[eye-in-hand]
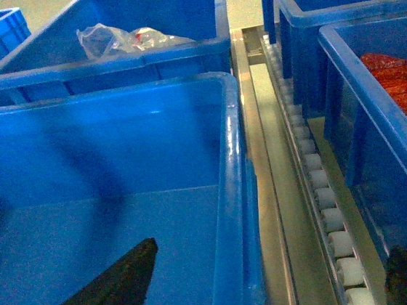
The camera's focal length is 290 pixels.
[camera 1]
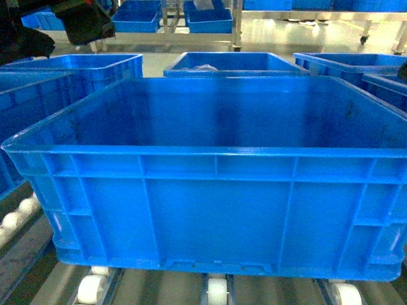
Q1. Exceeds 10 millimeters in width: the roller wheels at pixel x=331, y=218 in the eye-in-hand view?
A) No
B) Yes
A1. B)

